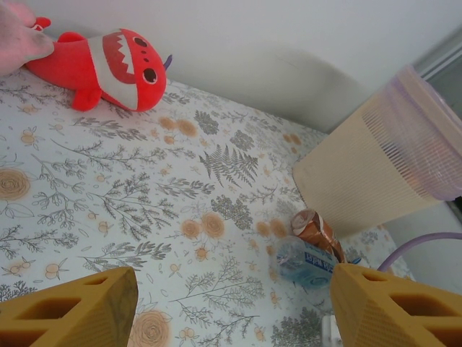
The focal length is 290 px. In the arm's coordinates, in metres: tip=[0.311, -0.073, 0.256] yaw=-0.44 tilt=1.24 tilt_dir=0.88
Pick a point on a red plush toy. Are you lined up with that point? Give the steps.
Red plush toy: at (116, 66)
Where the gripper would land if lowered straight down: below the image
Offset right in the image ≈ -0.071 m
Offset up in the image ≈ 0.332 m
Image right, in the arm's axes = (cos(yaw), sin(yaw)) = (cos(-0.44), sin(-0.44)) = (0.905, -0.426)
Image up, in the arm's axes = (-sin(yaw), cos(yaw)) = (0.426, 0.905)
Move = offset right × image right + offset up × image up = -0.071 × (0.905, -0.426) + 0.332 × (0.426, 0.905) = (0.077, 0.331) m
New position = tip + move = (0.311, -0.073) + (0.077, 0.331) = (0.388, 0.258) m
Distance to move = √(0.077² + 0.331²) = 0.340 m
Lined up (within 0.02 m)? 0.340 ≥ 0.02, so no
